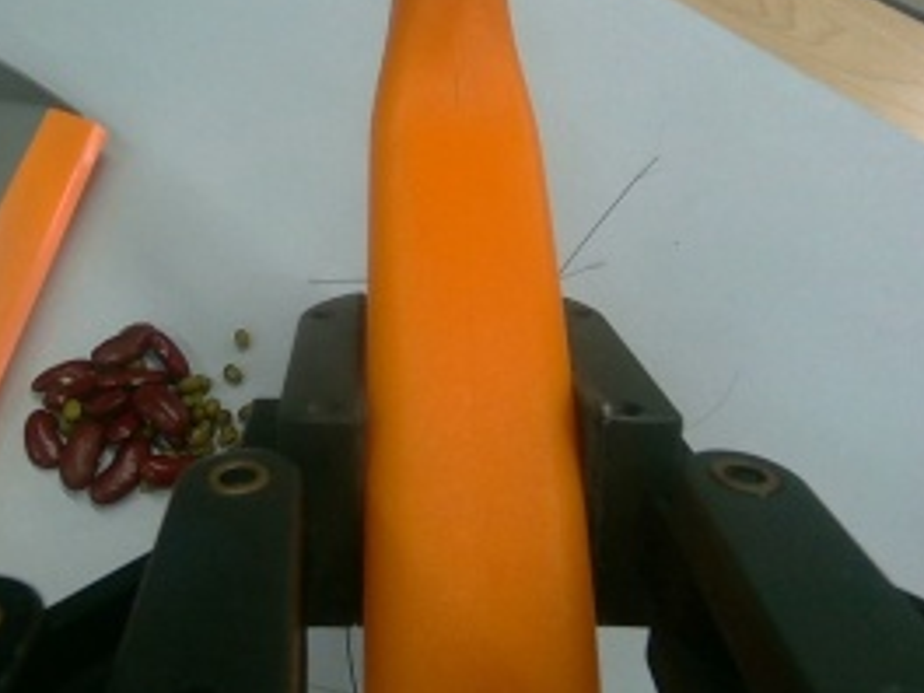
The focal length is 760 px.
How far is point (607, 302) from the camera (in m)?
0.21
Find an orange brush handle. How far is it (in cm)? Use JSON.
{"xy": [477, 621], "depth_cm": 7.1}
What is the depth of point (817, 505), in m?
0.07
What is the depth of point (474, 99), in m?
0.11
